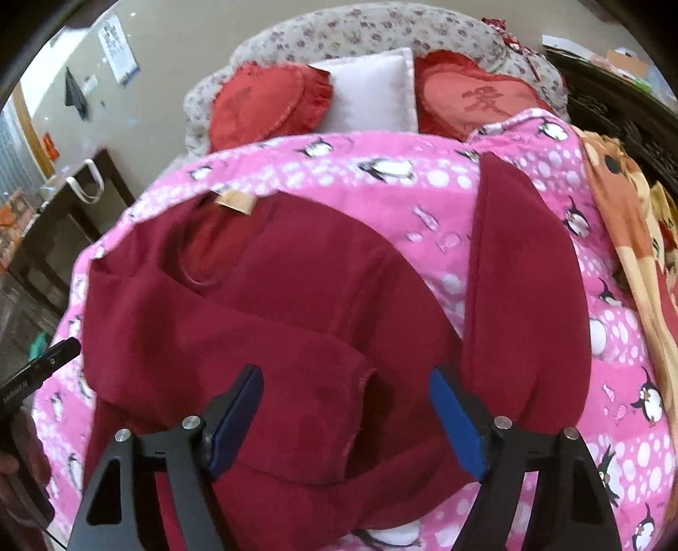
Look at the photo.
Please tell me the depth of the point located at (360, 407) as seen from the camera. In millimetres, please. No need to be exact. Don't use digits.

One hundred twenty-five millimetres

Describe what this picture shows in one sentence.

Two black grippers with blue pads reach toward a partly folded dark red long-sleeved garment lying on a pink penguin-patterned cover, with red and white cushions behind it.

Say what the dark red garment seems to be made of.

It seems to be made of soft fabric, like fleece or sweatshirt material.

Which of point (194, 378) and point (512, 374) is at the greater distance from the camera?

Point (194, 378)

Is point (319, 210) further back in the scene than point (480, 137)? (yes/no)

No

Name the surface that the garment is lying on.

A pink blanket or cover with penguins on it

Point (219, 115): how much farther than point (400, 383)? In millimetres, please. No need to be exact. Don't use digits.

Four hundred fourteen millimetres

